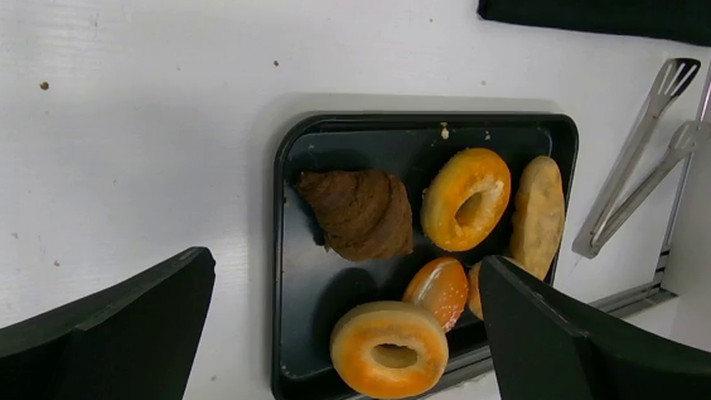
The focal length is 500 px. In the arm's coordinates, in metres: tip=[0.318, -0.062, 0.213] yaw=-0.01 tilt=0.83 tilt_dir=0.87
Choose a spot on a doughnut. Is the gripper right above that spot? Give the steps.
Doughnut: pixel (390, 353)
Spot straight below the gripper: (171, 158)
Error right in the image ≈ 0.149 m
Error up in the image ≈ -0.171 m
Image right, in the arm's axes = (cos(yaw), sin(yaw)) = (cos(-0.01), sin(-0.01)) = (1.000, -0.010)
Image up, in the arm's axes = (-sin(yaw), cos(yaw)) = (0.010, 1.000)
Move = error right × image right + error up × image up = 0.149 × (1.000, -0.010) + (-0.171) × (0.010, 1.000) = (0.147, -0.172) m
New position = tip + move = (0.318, -0.062) + (0.147, -0.172) = (0.465, -0.234) m
Length of the move = √(0.147² + (-0.172)²) = 0.226 m
Lined up (within 0.02 m)? 0.226 ≥ 0.02, so no
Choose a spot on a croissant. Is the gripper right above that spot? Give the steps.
Croissant: pixel (361, 207)
Spot straight below the gripper: (171, 158)
Error right in the image ≈ 0.122 m
Error up in the image ≈ -0.043 m
Image right, in the arm's axes = (cos(yaw), sin(yaw)) = (cos(-0.01), sin(-0.01)) = (1.000, -0.010)
Image up, in the arm's axes = (-sin(yaw), cos(yaw)) = (0.010, 1.000)
Move = error right × image right + error up × image up = 0.122 × (1.000, -0.010) + (-0.043) × (0.010, 1.000) = (0.122, -0.044) m
New position = tip + move = (0.318, -0.062) + (0.122, -0.044) = (0.440, -0.106) m
Length of the move = √(0.122² + (-0.044)²) = 0.130 m
Lined up (within 0.02 m)? 0.130 ≥ 0.02, so no
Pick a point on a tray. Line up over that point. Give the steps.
Tray: pixel (319, 284)
Spot straight below the gripper: (171, 158)
Error right in the image ≈ 0.106 m
Error up in the image ≈ -0.114 m
Image right, in the arm's axes = (cos(yaw), sin(yaw)) = (cos(-0.01), sin(-0.01)) = (1.000, -0.010)
Image up, in the arm's axes = (-sin(yaw), cos(yaw)) = (0.010, 1.000)
Move = error right × image right + error up × image up = 0.106 × (1.000, -0.010) + (-0.114) × (0.010, 1.000) = (0.105, -0.115) m
New position = tip + move = (0.318, -0.062) + (0.105, -0.115) = (0.423, -0.177) m
Length of the move = √(0.105² + (-0.115)²) = 0.156 m
Lined up to begin with (within 0.02 m)? 0.156 ≥ 0.02, so no
